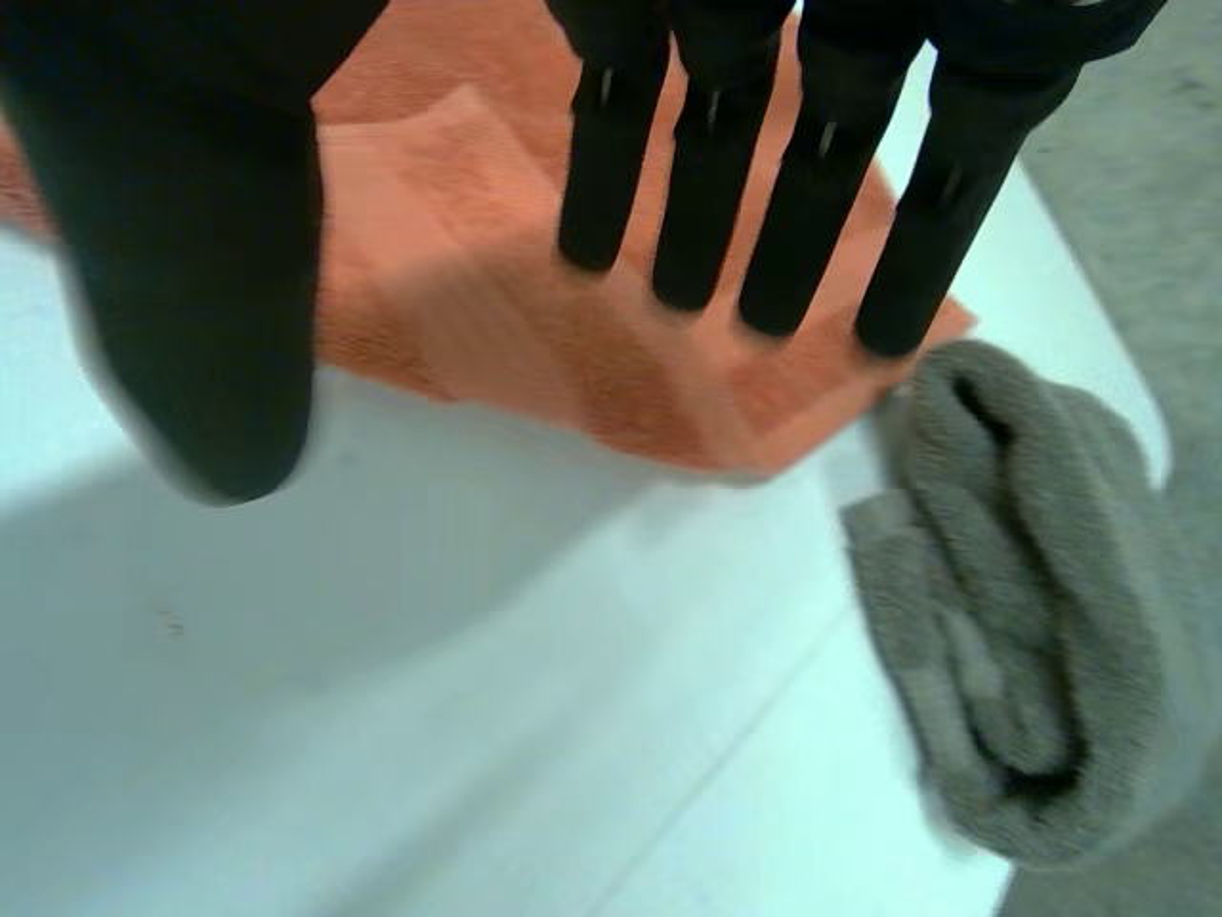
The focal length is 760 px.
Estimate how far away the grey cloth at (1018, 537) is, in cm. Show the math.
Actual size: about 17.5 cm
Edge pixels: (953, 343), (1121, 841)
Size in pixels = sqrt((1121 - 953)^2 + (841 - 343)^2) = 526 px
Distance = focal length * actual size / size in pixels = 760 * 17.5 / 526 = 25.3 cm
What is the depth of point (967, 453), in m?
0.29
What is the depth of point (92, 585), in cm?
15.7
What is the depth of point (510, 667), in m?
0.20
